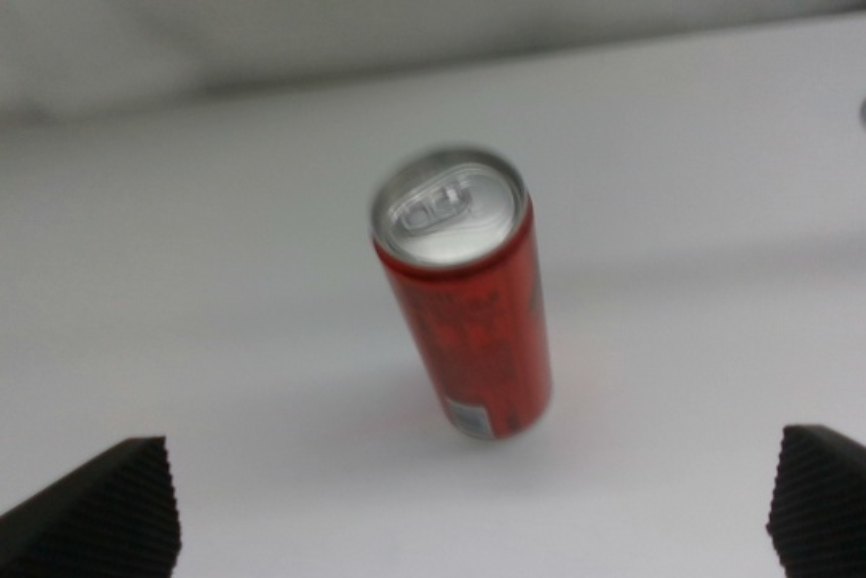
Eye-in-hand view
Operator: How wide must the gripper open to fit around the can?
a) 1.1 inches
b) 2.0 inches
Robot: b
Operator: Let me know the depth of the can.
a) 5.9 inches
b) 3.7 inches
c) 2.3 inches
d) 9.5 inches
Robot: d
